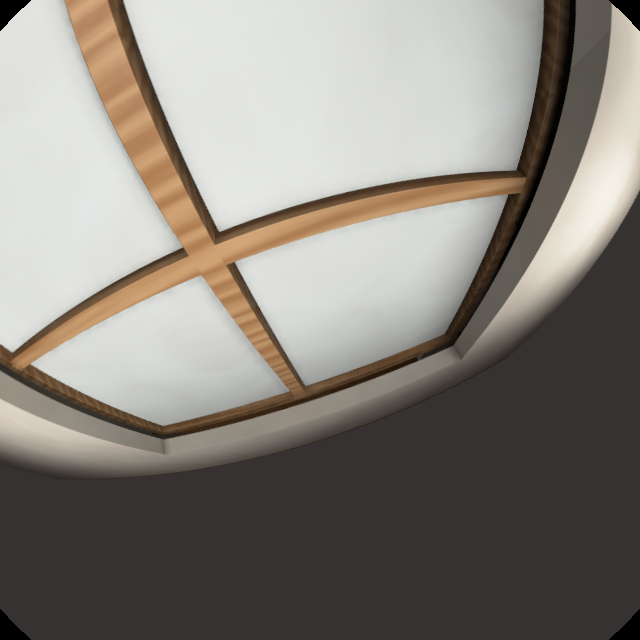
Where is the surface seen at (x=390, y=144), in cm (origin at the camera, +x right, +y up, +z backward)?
(11.7, 29.0, -35.1)

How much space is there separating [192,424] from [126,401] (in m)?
0.389

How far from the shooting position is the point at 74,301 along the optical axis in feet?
1.220

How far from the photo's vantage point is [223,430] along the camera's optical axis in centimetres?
105.3

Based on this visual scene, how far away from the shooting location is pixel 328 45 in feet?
0.654

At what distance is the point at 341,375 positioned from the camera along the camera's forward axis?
44.51 inches

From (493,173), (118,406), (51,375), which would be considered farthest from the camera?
(118,406)

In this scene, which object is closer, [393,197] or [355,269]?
[393,197]

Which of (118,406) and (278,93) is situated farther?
(118,406)

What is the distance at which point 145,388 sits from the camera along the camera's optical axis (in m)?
0.730

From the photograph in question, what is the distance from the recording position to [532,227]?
483 mm

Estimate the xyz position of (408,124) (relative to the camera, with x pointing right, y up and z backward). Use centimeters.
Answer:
(14.5, 31.9, -32.3)

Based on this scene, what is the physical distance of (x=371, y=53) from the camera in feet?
0.707

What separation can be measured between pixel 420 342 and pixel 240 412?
87.8 cm

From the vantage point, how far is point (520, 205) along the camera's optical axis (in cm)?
51.0

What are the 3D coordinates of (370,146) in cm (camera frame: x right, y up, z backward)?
(8.1, 27.9, -34.8)

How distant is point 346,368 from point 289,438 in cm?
55.9

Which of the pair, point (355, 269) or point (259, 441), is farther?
point (259, 441)

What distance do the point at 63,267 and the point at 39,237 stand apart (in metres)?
0.081

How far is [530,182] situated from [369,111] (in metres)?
0.492

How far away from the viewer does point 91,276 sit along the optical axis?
35.3 cm

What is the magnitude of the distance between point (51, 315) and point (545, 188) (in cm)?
117.9

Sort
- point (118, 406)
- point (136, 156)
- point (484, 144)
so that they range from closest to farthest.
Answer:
point (136, 156) < point (484, 144) < point (118, 406)
